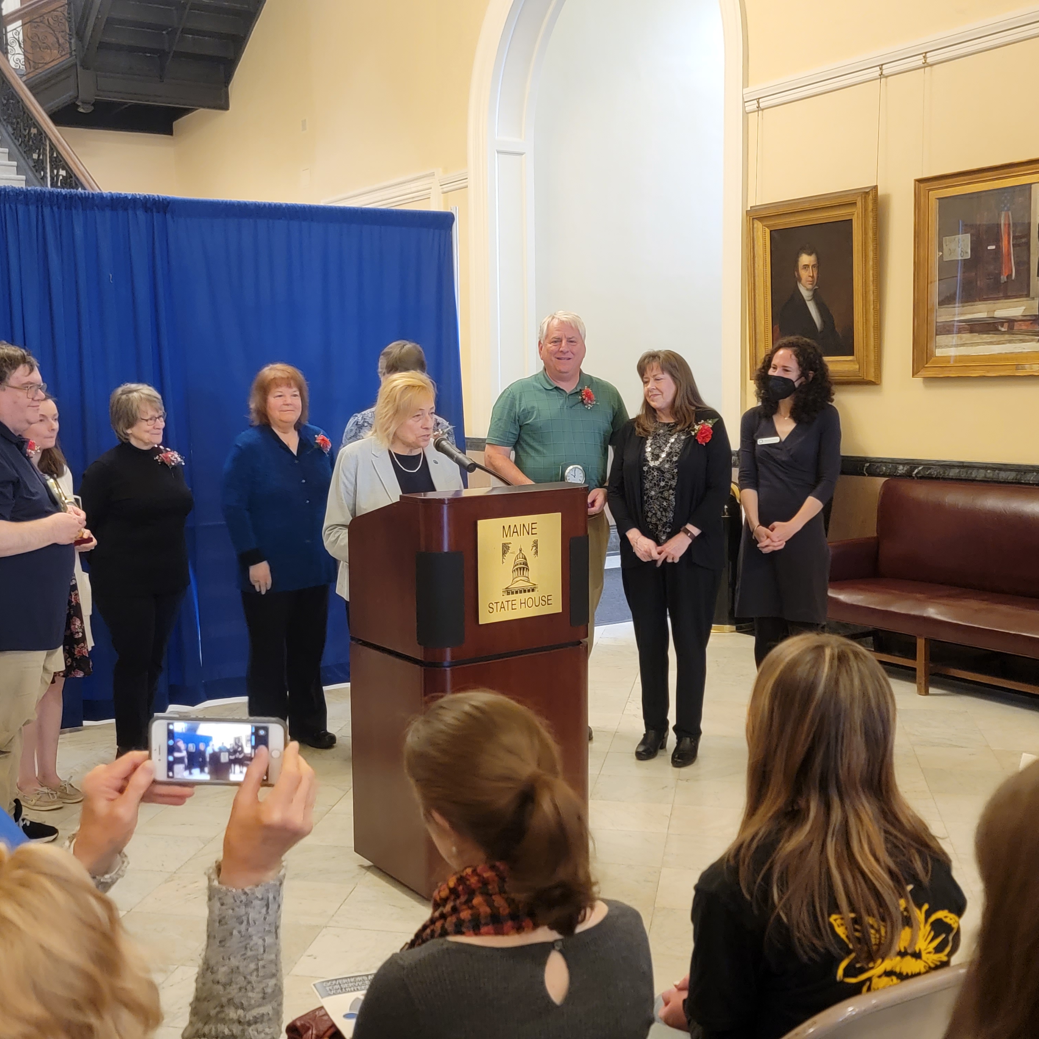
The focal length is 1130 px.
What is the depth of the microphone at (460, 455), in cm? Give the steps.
Edge pixels: (438, 434), (492, 474)
Real span across the line of sight ≈ 19.0 cm
Span in pixels = √((492 - 438)² + (474 - 434)²) = 67 px
Depth = focal length × real span / span in pixels = 1130 × 19.0 / 67 = 320.4 cm
